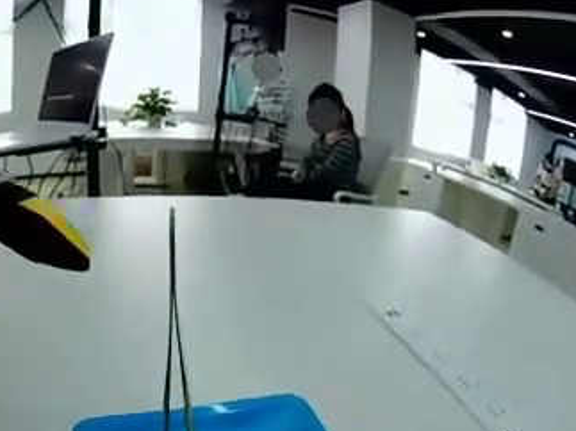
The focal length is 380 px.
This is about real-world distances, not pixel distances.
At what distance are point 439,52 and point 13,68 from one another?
551.0cm

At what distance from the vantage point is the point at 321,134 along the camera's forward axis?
227.3 cm

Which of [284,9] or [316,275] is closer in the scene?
[316,275]

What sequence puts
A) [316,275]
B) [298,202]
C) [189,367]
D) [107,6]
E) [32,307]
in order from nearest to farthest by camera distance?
[189,367] → [32,307] → [316,275] → [298,202] → [107,6]

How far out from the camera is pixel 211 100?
4.304 meters

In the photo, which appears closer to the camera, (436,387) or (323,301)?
(436,387)

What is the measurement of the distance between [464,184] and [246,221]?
272.1cm

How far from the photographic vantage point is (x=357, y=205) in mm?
952

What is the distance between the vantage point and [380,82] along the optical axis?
4.035 m

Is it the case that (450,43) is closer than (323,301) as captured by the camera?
No

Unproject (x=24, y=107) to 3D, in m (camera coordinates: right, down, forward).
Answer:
(-2.850, -1.410, 3.436)

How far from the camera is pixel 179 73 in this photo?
4.077 metres

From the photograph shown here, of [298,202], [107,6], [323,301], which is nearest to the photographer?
[323,301]

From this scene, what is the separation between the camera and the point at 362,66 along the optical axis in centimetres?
400.8

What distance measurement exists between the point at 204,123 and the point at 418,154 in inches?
114.00

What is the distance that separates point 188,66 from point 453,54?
12.507 ft

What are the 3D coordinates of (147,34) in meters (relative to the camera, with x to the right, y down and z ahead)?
(-1.428, -2.154, 3.783)

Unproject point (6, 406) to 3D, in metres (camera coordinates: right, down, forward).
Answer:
(-0.180, 0.122, 0.171)

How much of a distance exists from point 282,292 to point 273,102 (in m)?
1.767

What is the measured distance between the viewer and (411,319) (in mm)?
413

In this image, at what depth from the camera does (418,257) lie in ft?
2.117

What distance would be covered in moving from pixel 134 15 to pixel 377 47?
105.75 inches

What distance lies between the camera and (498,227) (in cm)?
297.4
